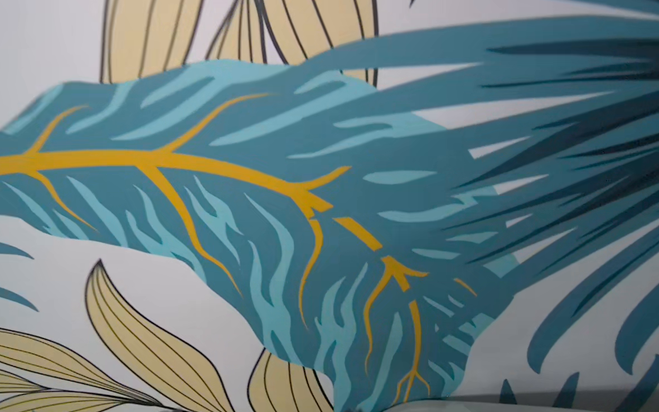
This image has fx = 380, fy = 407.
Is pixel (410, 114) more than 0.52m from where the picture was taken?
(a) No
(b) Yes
(a)
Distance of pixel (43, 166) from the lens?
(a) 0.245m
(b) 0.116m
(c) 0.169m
(a)
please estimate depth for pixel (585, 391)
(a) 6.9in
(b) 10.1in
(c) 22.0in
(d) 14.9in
(d)
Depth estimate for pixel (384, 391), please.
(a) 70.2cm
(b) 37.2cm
(b)
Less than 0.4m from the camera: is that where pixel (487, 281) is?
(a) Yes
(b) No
(a)
